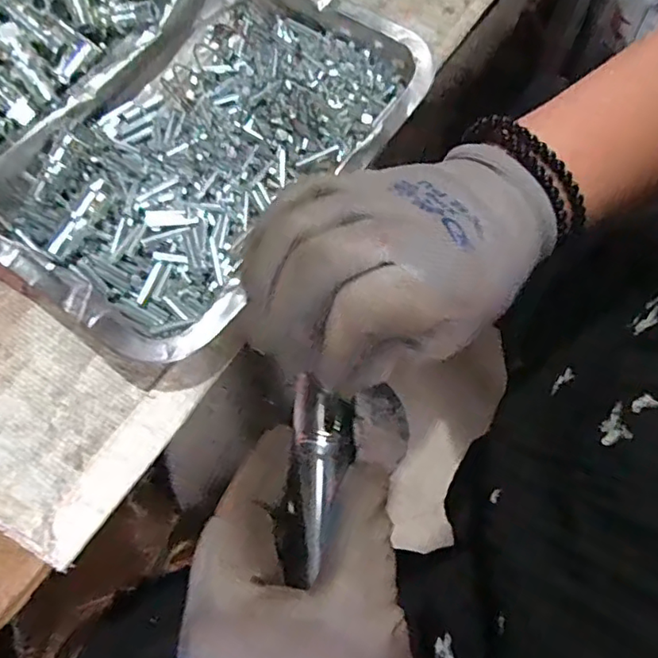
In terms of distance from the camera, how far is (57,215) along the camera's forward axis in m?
0.35

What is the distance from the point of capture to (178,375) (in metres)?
0.31

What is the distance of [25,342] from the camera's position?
323 millimetres

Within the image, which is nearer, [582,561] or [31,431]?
[582,561]

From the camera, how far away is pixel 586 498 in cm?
23.7

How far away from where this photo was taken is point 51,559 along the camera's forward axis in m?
0.28

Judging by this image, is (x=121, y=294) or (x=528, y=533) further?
(x=121, y=294)

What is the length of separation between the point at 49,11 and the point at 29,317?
19.6cm

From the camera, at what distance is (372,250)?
0.21 m

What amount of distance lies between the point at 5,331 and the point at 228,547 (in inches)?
7.94

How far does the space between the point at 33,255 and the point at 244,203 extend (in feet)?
0.39

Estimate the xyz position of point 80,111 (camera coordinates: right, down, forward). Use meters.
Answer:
(-0.149, -0.131, 0.348)

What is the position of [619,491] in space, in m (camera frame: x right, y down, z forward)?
(0.114, 0.063, 0.226)

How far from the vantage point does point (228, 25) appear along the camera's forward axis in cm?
39.4

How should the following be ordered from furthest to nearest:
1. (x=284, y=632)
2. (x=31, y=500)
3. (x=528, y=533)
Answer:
(x=31, y=500) > (x=528, y=533) > (x=284, y=632)

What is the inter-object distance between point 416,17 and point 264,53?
110 millimetres

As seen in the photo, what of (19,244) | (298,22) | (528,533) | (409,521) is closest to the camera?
(528,533)

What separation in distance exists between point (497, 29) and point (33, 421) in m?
0.38

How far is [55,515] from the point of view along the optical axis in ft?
0.93

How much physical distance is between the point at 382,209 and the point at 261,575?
139mm

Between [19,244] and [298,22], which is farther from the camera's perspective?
[298,22]

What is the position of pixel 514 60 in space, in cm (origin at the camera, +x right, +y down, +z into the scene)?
(25.1, -36.3, 76.8)

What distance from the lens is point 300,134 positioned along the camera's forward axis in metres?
0.35
